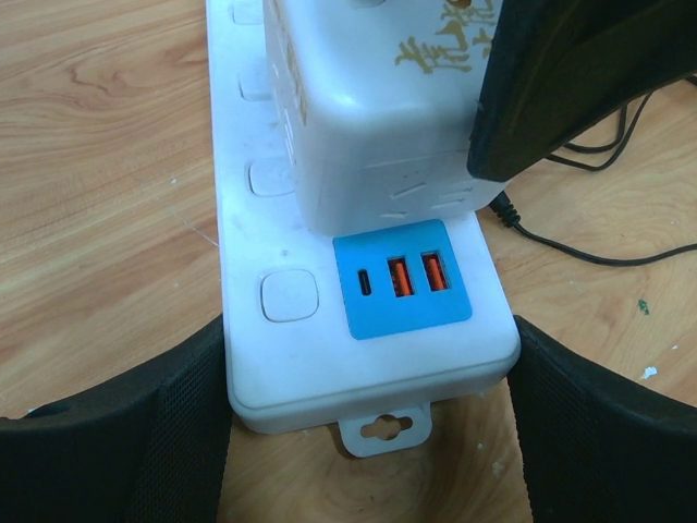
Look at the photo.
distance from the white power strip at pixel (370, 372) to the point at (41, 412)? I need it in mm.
67 mm
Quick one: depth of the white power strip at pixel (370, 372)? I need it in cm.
12 cm
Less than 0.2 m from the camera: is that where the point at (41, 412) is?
Yes
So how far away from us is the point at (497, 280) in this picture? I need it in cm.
13 cm
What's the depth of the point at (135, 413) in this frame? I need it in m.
0.08 m
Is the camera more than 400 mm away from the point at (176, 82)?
No
